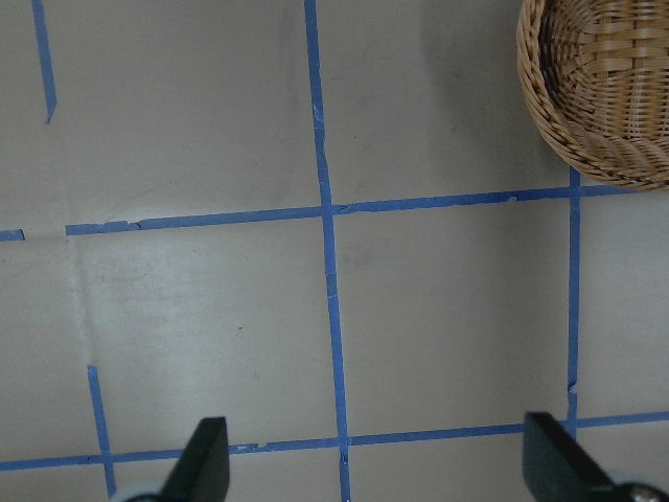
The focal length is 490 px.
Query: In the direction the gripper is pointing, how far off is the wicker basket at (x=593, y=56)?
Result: About 0.293 meters.
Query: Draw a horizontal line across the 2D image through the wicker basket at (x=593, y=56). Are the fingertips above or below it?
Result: Below.
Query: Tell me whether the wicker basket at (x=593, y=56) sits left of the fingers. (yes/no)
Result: No.
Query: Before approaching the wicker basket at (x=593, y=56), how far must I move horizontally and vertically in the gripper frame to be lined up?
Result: 0.214 meters right; 0.199 meters up.
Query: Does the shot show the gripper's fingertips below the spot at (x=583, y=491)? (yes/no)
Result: No.
